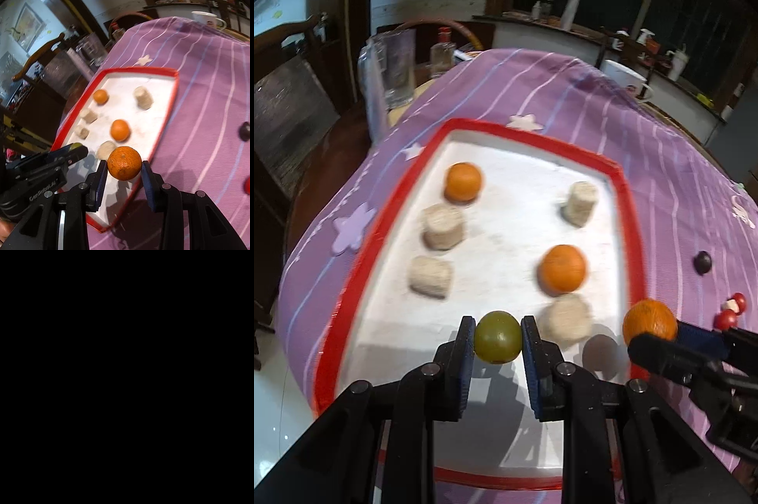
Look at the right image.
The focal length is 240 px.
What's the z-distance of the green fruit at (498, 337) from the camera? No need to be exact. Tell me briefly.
11 centimetres or so.
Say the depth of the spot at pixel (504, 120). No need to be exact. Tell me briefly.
It's 30 centimetres away.
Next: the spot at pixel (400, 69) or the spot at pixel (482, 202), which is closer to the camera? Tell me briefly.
The spot at pixel (482, 202) is in front.
